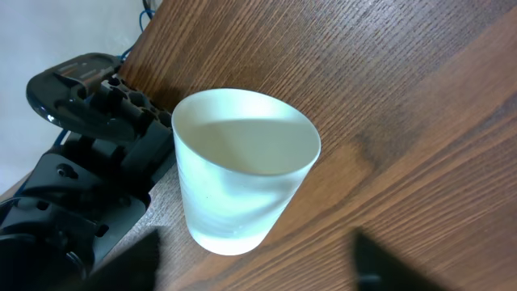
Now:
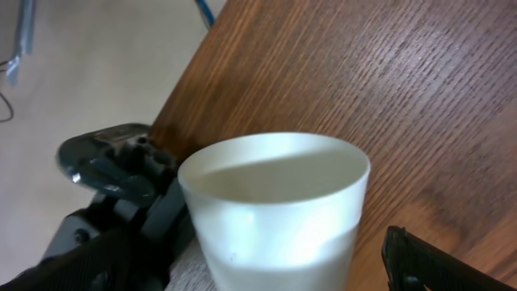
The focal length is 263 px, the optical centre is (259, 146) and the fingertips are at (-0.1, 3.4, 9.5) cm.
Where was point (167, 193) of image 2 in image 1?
[146, 133]
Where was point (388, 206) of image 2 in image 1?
[328, 146]
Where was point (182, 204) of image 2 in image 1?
[162, 143]
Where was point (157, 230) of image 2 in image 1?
[137, 165]
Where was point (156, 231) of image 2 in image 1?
[136, 166]
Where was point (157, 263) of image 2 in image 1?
[139, 189]
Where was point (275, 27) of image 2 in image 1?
out of view
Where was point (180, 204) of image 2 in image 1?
[159, 143]
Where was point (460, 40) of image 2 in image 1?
[408, 17]
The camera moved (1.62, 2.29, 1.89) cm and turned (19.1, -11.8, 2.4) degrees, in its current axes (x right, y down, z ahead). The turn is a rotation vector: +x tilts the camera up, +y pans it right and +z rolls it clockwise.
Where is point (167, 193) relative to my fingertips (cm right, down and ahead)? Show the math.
Match in image 1: (146, 133)
Lens distortion: small
Without the rotation = (146, 133) rotated by (-19.1, 11.8, -2.4) degrees = (204, 225)
Shift in x = 204 − 167 = 37 px
Pixels from centre = 204 − 259 = -55 px
Depth = (focal length × move right − pixels from centre × move ahead) ÷ shift = (263 × 1.62 − (-55) × 1.89) ÷ 37 = (426.06 − (-103.95)) ÷ 37 = 530.01 ÷ 37 = 14.3 cm
Right of the camera = (x − centre x) × depth ÷ focal length = (167 − 259) × 14.3 ÷ 263 = -5.0 cm
Down from the camera = (y − centre y) × depth ÷ focal length = (193 − 146) × 14.3 ÷ 263 = 2.6 cm
Offset = (right, down, depth) − fingertips = (-5.0, 2.6, 14.3) − (-0.1, 3.4, 9.5) = (-4.9, -0.8, 4.8) cm
Would closing now pinch that exact spot? no
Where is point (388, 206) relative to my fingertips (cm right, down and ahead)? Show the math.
Match in image 1: (328, 146)
Lens distortion: small
Without the rotation = (328, 146) rotated by (-19.1, 11.8, -2.4) degrees = (399, 237)
Shift in y = 237 − 206 = 31 px
Pixels from centre = 237 − 146 = 91 px
Depth = (focal length × move down − pixels from centre × move ahead) ÷ shift = (263 × 2.29 − 91 × 1.89) ÷ 31 = (602.27 − 171.99) ÷ 31 = 430.28 ÷ 31 = 13.9 cm
Right of the camera = (x − centre x) × depth ÷ focal length = (388 − 259) × 13.9 ÷ 263 = 6.8 cm
Down from the camera = (y − centre y) × depth ÷ focal length = (206 − 146) × 13.9 ÷ 263 = 3.2 cm
Offset = (right, down, depth) − fingertips = (6.8, 3.2, 13.9) − (-0.1, 3.4, 9.5) = (6.9, -0.2, 4.4) cm
Would closing now pinch that exact spot? no
